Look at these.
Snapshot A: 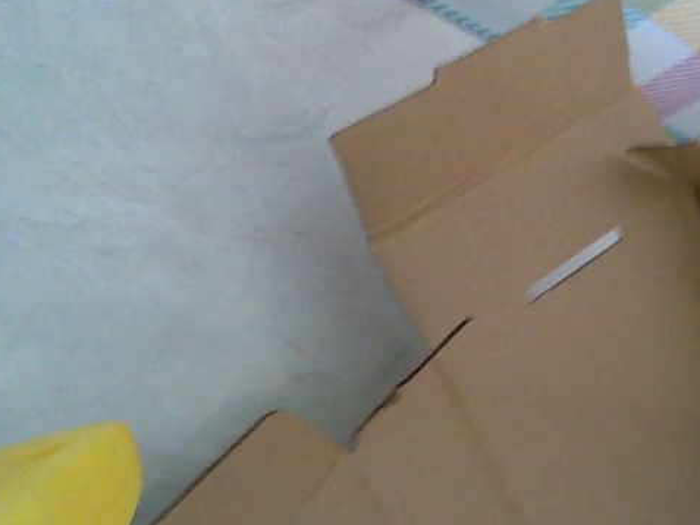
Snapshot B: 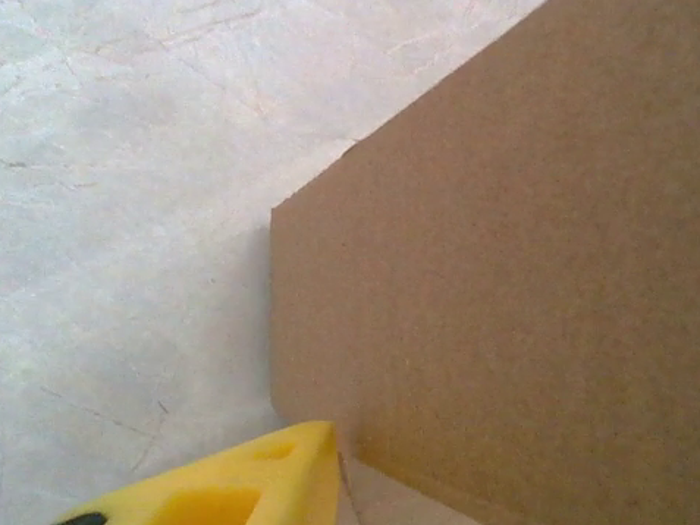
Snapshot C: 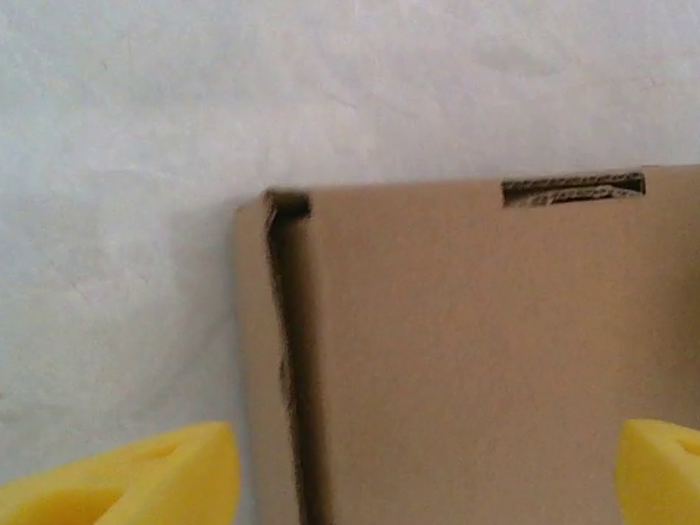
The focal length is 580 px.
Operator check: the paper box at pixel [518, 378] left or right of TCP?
right
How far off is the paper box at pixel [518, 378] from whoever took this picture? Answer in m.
0.152
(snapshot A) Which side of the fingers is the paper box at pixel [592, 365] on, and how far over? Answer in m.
right: 0.080
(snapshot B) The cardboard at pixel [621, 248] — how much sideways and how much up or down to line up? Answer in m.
right: 0.016, up: 0.049
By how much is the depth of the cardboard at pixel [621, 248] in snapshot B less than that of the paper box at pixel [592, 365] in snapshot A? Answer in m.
0.222
